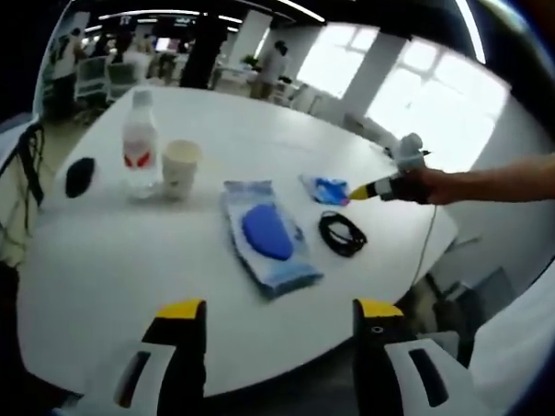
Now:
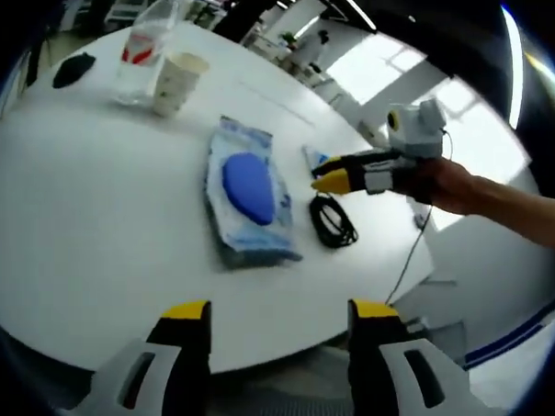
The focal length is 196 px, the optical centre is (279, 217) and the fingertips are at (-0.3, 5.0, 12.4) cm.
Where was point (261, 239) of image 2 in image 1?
[288, 272]
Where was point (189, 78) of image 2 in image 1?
[191, 167]
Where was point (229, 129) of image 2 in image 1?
[236, 192]
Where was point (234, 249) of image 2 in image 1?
[271, 286]
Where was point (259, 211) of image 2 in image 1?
[280, 251]
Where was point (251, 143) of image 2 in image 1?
[257, 196]
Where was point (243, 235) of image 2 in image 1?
[275, 273]
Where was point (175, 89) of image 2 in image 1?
[182, 177]
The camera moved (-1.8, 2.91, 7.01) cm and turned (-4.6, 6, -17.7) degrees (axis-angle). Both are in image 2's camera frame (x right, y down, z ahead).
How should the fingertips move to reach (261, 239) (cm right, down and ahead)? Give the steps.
Same point in image 1: (288, 272)
Lens distortion: too large to triangulate
Depth by eye ≈ 21.0 cm
Right of the camera = (x - centre x) × depth / focal length = (261 - 279) × 21.0 / 196 = -1.9 cm
Down from the camera = (y - centre y) × depth / focal length = (239 - 217) × 21.0 / 196 = 2.4 cm
From the fingertips = (right, down, depth) - fingertips = (-1.9, 2.4, 21.0) - (-0.3, 5.0, 12.4) = (-1.6, -2.6, 8.6) cm
Between the fingers? no
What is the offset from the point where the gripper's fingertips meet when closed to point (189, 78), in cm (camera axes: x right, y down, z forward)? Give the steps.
Same point in image 1: (191, 167)
Lens distortion: too large to triangulate
Depth by eye ≈ 16.7 cm
Right of the camera ≈ -10.5 cm
Down from the camera ≈ -16.2 cm
From the fingertips = (right, down, depth) - fingertips = (-10.5, -16.2, 16.7) - (-0.3, 5.0, 12.4) = (-10.2, -21.2, 4.3) cm
Between the fingers? no
